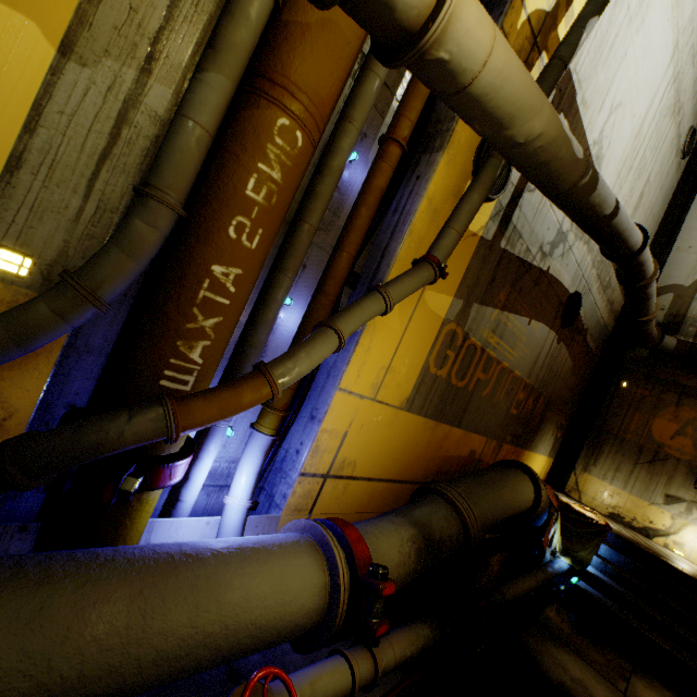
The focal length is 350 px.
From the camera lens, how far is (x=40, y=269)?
6.88ft

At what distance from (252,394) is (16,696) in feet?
5.56

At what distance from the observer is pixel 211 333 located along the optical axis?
2602mm

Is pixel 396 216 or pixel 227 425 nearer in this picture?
pixel 227 425

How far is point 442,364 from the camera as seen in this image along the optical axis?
514 cm

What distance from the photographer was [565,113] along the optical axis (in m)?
5.34

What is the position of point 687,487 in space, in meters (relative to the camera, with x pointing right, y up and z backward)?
(8.27, -3.39, -8.50)

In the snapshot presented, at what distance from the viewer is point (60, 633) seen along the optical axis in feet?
5.27

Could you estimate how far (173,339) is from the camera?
2.45m

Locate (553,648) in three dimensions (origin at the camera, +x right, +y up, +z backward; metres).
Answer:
(2.64, -3.85, -4.48)

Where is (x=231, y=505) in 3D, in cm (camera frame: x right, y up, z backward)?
(-114, -153, -338)

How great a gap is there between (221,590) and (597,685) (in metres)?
4.88

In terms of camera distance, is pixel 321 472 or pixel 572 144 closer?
pixel 572 144

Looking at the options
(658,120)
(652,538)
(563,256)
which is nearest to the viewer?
(563,256)

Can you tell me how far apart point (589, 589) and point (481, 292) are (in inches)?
230

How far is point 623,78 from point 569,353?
5.47m

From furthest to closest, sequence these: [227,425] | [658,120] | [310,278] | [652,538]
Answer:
[652,538] > [658,120] > [310,278] > [227,425]

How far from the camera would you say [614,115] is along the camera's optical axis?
643cm

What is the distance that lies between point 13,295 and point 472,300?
4.92 metres

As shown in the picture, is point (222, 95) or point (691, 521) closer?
point (222, 95)

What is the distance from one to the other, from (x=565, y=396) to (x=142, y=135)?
10.4m

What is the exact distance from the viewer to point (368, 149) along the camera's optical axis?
3.83 meters

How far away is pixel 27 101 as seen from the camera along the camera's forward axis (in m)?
1.88
